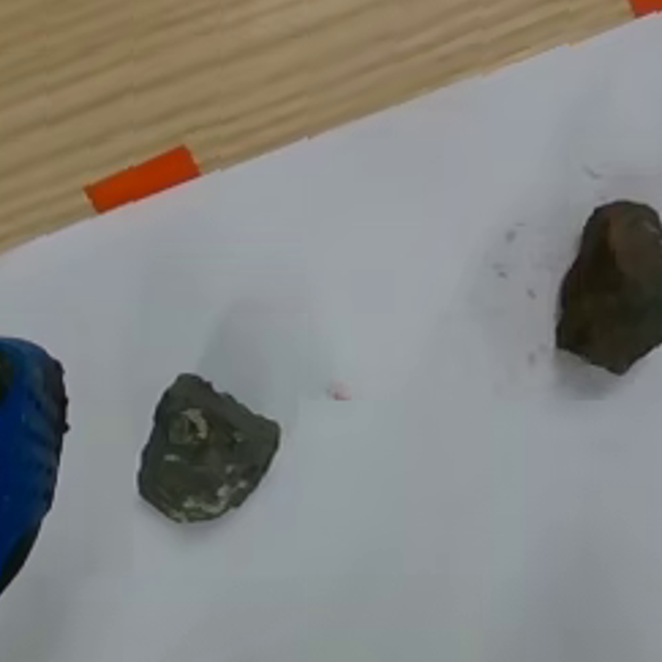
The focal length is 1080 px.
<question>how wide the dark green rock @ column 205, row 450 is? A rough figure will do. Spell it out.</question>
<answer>Twenty millimetres.</answer>
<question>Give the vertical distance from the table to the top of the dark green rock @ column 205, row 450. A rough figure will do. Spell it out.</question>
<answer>Twenty-one millimetres.</answer>
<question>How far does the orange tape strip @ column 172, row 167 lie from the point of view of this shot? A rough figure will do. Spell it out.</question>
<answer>One hundred ninety-one millimetres.</answer>
